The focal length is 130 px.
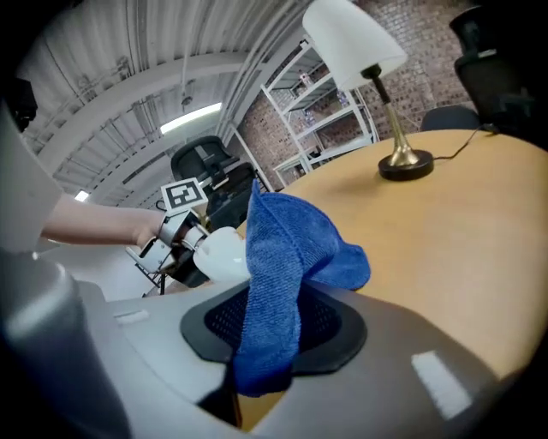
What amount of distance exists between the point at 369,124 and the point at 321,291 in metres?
2.253

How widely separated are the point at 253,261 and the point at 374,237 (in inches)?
6.39

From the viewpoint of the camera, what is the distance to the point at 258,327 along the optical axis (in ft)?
0.247

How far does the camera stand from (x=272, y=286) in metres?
0.084

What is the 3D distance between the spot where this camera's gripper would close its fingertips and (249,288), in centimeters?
2.3

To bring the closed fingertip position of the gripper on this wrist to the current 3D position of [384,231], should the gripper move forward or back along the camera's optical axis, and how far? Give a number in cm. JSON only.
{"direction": "forward", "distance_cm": 4.0}

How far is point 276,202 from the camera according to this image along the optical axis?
10.7 cm

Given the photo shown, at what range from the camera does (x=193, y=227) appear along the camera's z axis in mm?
173

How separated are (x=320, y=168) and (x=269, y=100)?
8.757 feet

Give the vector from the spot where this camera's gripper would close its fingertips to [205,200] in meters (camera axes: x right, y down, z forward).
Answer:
(-0.102, -0.077, 0.079)

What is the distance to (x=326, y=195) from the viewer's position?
334 millimetres

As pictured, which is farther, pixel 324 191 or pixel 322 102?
pixel 322 102

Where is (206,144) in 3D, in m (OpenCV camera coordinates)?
(-0.324, -0.335, 0.524)

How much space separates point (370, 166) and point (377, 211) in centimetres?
22.8

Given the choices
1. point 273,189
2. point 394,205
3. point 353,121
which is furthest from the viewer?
point 273,189

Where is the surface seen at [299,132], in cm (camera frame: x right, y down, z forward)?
(46.5, -162.9, 226.8)

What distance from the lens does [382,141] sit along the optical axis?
449mm

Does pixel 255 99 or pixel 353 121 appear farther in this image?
pixel 255 99

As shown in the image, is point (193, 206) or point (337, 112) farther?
point (337, 112)

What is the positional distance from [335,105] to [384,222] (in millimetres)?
1869

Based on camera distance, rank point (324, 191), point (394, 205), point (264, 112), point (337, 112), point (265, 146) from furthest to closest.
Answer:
point (265, 146)
point (264, 112)
point (337, 112)
point (324, 191)
point (394, 205)

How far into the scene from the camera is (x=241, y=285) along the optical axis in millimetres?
83

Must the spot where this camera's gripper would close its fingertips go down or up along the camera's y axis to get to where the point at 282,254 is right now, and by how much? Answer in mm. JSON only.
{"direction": "up", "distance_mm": 25}

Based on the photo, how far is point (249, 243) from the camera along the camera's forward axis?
0.330ft

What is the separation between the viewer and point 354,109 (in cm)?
98.8

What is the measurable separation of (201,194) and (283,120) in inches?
79.41

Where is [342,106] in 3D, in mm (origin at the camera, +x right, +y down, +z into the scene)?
(795, -1301, 1176)
